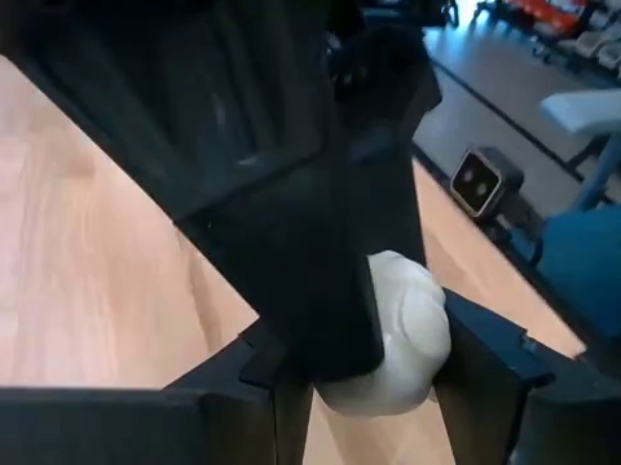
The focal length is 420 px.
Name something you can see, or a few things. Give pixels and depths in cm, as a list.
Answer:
- small white bulb (396, 339): 7.7 cm

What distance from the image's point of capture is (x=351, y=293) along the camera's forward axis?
69 millimetres

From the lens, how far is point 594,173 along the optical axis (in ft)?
2.85

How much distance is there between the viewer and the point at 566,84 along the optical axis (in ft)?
9.37

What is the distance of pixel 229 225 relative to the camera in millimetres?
66

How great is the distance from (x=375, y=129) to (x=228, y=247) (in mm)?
78

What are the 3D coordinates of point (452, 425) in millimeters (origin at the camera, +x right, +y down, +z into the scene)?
(29, 40, 84)

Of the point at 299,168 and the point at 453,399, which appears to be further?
the point at 453,399

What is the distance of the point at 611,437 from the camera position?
4.2 centimetres

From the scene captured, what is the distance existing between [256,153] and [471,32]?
3.89m

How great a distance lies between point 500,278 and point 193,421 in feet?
1.02

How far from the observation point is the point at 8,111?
0.38 meters

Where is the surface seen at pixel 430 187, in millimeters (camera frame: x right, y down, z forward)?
(109, -40, 377)

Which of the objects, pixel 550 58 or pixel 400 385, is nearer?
pixel 400 385

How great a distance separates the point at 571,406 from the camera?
48 millimetres

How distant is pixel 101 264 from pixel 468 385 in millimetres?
255

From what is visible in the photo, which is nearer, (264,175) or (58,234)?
(264,175)

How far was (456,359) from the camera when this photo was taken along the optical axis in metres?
0.08
